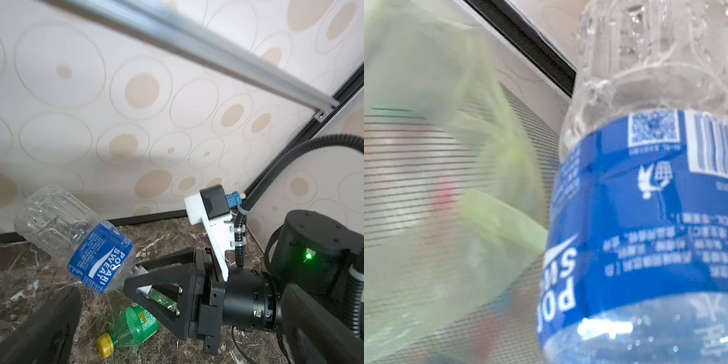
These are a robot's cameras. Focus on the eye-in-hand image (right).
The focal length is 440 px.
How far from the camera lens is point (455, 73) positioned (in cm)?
26.7

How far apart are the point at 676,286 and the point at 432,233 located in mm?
198

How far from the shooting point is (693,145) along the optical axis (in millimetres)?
93

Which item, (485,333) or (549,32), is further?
(549,32)

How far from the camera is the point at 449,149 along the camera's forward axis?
26.4 centimetres

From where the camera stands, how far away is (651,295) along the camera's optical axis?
0.08m

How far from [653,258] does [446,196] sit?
0.20 metres

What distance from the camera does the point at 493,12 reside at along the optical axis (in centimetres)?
65.2

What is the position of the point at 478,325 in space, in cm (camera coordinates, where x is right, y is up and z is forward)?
(-3.7, -8.3, 29.1)

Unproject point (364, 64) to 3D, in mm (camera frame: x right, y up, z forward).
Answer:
(-75, 49, 232)

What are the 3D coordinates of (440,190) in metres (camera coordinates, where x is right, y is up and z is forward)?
(-0.051, -0.005, 0.259)

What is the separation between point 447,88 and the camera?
263mm

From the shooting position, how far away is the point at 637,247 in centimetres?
8.2

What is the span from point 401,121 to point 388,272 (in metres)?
0.07

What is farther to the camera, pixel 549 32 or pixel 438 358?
pixel 549 32

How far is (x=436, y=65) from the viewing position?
257 mm

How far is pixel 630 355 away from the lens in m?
0.08

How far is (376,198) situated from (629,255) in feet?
0.57

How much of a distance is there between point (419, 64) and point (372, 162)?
0.05 meters

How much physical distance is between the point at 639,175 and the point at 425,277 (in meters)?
0.20
